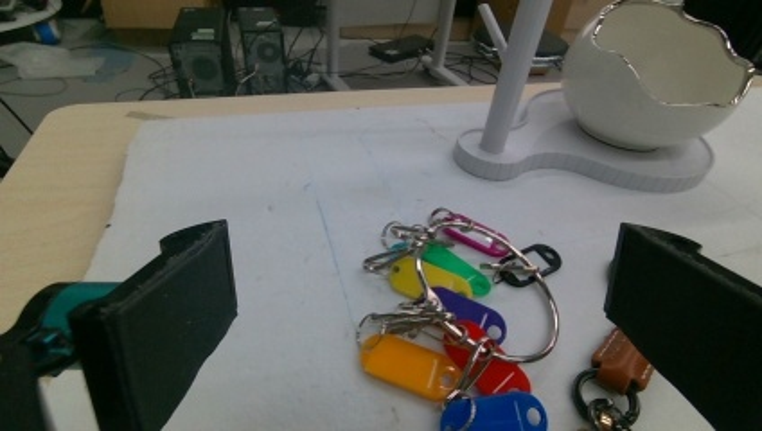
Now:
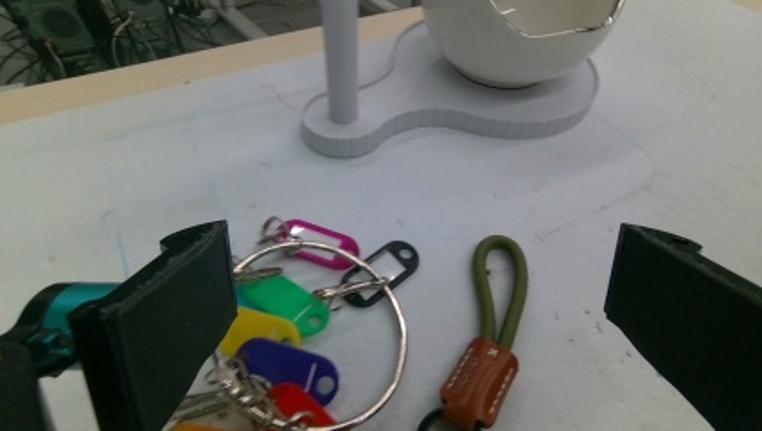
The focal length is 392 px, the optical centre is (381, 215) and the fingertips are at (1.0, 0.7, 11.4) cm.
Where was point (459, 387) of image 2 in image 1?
[612, 354]
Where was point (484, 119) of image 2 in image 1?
[611, 168]
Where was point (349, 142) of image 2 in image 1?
[499, 166]
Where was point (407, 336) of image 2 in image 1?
[557, 314]
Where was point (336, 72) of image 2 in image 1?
[498, 113]
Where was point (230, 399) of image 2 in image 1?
[436, 314]
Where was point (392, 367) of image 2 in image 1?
[547, 332]
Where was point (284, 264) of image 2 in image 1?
[450, 244]
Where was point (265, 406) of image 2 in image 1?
[460, 327]
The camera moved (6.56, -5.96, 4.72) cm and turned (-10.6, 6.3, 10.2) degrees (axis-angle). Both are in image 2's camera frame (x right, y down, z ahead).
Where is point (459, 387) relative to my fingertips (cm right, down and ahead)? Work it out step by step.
In image 1: (612, 354)
Lens distortion: small
Without the rotation = (612, 354) rotated by (10.6, -6.3, -10.2) degrees = (563, 237)
Parallax in y = 237 - 387 = -150 px
Pixels from centre = 237 - 215 = 22 px
Depth = (focal length · move down - pixels from centre · move ahead) / parallax = (392 · (-5.96) - 22 · 4.72) / (-150) = (-2336.32 - 103.84) / (-150) = -2440.16 / (-150) = 16.3 cm
Right of the camera = (x - centre x) · depth / focal length = (459 - 381) · 16.3 / 392 = 3.2 cm
Down from the camera = (y - centre y) · depth / focal length = (387 - 215) · 16.3 / 392 = 7.2 cm
From the fingertips = (right, down, depth) - fingertips = (3.2, 7.2, 16.3) - (1.0, 0.7, 11.4) = (2.2, 6.5, 4.9) cm
Between the fingers? no
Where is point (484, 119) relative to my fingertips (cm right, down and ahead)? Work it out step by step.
In image 1: (611, 168)
Lens distortion: small
Without the rotation = (611, 168) rotated by (10.6, -6.3, -10.2) degrees = (548, 60)
Parallax in x = 548 - 484 = 64 px
Pixels from centre = 548 - 381 = 167 px
Depth = (focal length · move right - pixels from centre · move ahead) / parallax = (392 · 6.56 - 167 · 4.72) / 64 = (2571.52 - 788.24) / 64 = 1783.28 / 64 = 27.9 cm
Right of the camera = (x - centre x) · depth / focal length = (484 - 381) · 27.9 / 392 = 7.3 cm
Down from the camera = (y - centre y) · depth / focal length = (119 - 215) · 27.9 / 392 = -6.8 cm
From the fingertips = (right, down, depth) - fingertips = (7.3, -6.8, 27.9) - (1.0, 0.7, 11.4) = (6.3, -7.5, 16.5) cm
Between the fingers? no
